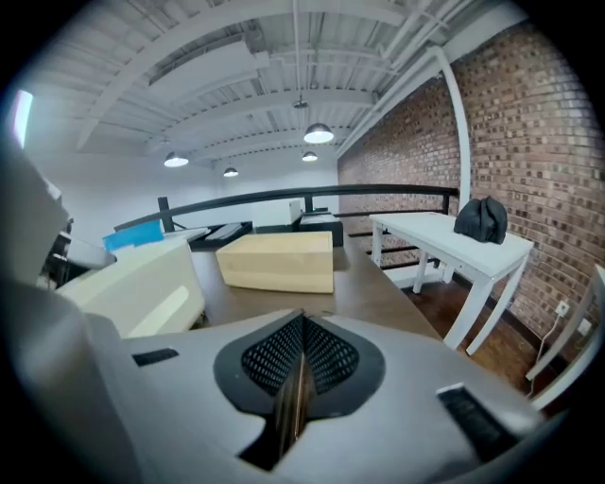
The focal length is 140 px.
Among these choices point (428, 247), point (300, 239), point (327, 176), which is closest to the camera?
point (300, 239)

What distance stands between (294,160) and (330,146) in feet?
5.453

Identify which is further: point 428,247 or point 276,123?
point 276,123

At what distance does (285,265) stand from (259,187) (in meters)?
6.298

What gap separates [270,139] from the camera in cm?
407.9

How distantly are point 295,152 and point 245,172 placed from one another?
91.00 inches

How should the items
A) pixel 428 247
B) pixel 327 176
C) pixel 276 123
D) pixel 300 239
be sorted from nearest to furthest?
pixel 300 239
pixel 428 247
pixel 276 123
pixel 327 176

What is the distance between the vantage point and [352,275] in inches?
11.91

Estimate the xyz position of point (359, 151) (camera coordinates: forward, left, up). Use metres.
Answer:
(3.610, -1.650, 2.610)

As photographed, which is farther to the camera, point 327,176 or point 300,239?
point 327,176

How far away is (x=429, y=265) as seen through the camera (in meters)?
1.463

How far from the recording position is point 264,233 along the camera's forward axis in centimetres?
52.1

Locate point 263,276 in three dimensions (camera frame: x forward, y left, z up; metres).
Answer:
(0.274, 0.080, -0.071)

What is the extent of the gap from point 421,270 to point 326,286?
4.489 ft

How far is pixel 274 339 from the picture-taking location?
7.4 centimetres

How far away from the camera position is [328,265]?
9.33 inches

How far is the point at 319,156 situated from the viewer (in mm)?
5516

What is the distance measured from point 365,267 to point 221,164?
7281mm

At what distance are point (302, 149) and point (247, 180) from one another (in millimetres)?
2715

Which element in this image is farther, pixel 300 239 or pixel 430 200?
pixel 430 200

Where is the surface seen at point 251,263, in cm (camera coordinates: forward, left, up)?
(26.9, 10.0, -4.4)

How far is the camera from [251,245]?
1.136 feet

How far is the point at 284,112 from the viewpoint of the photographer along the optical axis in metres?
2.927
